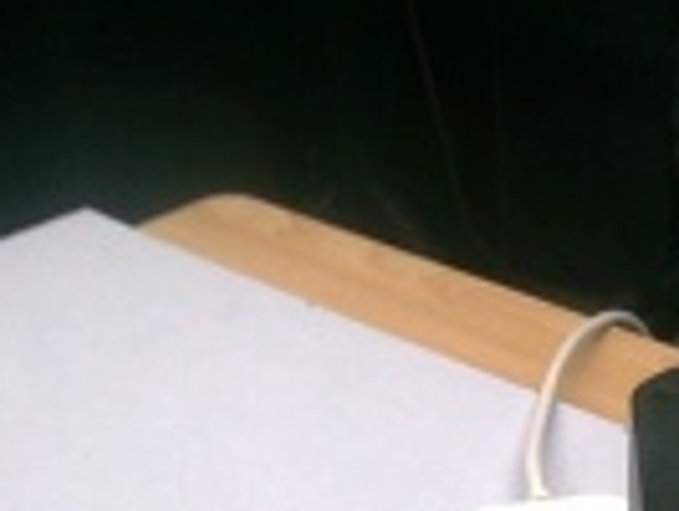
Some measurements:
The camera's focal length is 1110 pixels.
1. What's the depth of the surface at [513, 498] in this frame?
A. 0.7 m B. 0.4 m
B. 0.4 m
2. whats closer to the camera the surface at [548, 258] or the surface at [28, 375]
A. the surface at [28, 375] B. the surface at [548, 258]
A. the surface at [28, 375]
3. Which is farther from the spot the photo was taken from, the surface at [150, 38] or the surface at [492, 79]?
A. the surface at [492, 79] B. the surface at [150, 38]
A. the surface at [492, 79]
